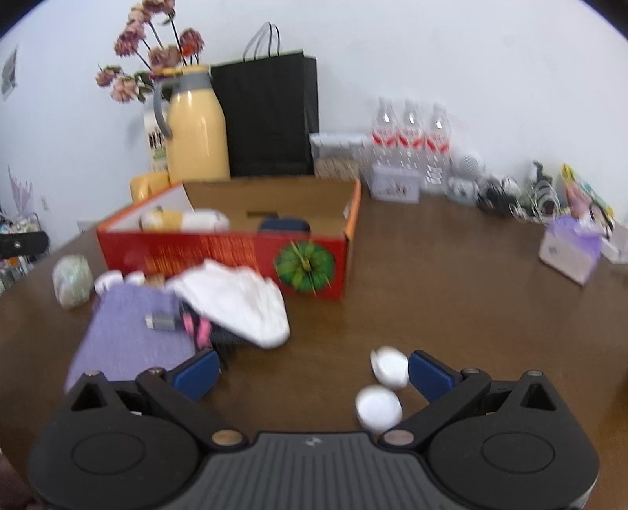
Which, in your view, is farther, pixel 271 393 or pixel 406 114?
pixel 406 114

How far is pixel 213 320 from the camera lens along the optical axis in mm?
224

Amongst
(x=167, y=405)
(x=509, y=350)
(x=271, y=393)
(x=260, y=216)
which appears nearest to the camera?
(x=167, y=405)

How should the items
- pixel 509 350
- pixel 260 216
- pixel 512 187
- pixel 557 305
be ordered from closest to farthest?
pixel 509 350, pixel 557 305, pixel 260 216, pixel 512 187

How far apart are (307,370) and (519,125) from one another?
0.741m

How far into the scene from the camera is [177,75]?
17.24 inches

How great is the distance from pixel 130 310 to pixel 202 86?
507 mm

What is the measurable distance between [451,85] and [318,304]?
0.622m

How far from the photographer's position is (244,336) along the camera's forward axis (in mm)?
222

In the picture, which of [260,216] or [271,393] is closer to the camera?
[271,393]

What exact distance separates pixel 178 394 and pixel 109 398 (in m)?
0.021

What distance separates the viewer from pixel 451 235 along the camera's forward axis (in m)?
0.439

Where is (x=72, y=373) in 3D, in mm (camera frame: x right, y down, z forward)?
(-163, 61, 138)

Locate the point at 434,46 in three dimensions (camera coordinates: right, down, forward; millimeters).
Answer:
(279, -552, 471)

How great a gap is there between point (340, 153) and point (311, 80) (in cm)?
19.5

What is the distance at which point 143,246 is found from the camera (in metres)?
0.297

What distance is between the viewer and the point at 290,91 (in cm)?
52.5

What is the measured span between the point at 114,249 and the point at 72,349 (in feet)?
0.468

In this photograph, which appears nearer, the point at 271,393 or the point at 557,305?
the point at 271,393

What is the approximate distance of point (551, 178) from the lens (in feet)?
1.657

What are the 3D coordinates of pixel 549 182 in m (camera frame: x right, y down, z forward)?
(0.569, -0.243, 0.506)

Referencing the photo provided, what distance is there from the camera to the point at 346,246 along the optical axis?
258 mm

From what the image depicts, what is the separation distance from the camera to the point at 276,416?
0.186m
